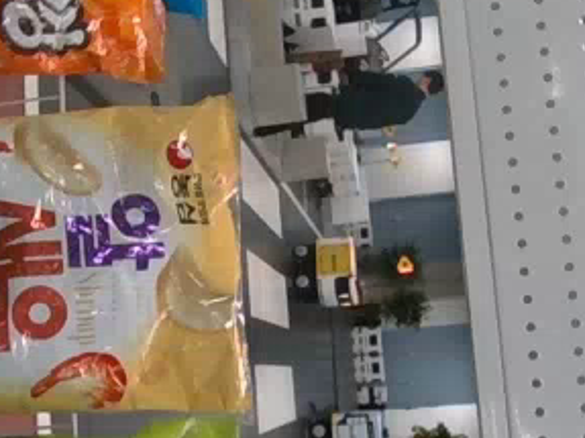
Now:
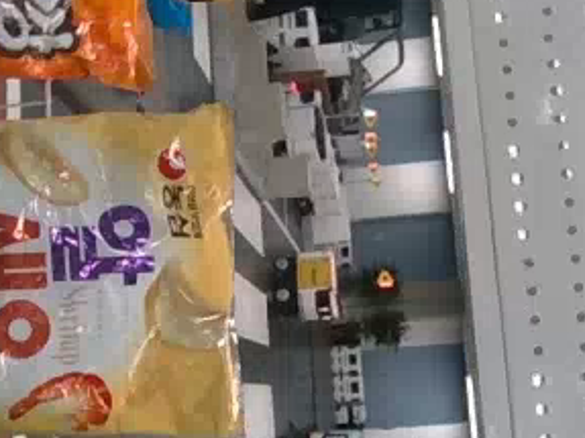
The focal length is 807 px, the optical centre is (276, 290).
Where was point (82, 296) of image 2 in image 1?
[97, 281]
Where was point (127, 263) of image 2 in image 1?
[139, 249]
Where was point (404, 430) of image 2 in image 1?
[426, 410]
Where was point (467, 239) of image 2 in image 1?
[463, 222]
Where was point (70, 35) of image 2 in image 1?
[81, 32]
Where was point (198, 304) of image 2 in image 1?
[207, 287]
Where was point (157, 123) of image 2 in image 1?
[165, 115]
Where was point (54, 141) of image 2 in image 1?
[67, 134]
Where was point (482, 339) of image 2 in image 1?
[477, 317]
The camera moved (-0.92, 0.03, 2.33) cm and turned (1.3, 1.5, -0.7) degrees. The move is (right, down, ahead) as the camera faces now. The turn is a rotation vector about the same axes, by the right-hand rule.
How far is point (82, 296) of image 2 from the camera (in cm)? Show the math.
Match in image 1: (97, 281)
Lens distortion: small
Without the rotation = (97, 281) rotated by (-1.3, -1.5, 0.7) degrees = (75, 297)
Parallax in x = 75 - 82 = -7 px, too small to triangulate
Depth ≈ 40.3 cm
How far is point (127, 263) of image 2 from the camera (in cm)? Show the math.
Match in image 1: (139, 249)
Lens distortion: small
Without the rotation = (139, 249) rotated by (-1.3, -1.5, 0.7) degrees = (118, 265)
Parallax in x = 118 - 127 = -9 px, too small to triangulate
Depth ≈ 41.3 cm
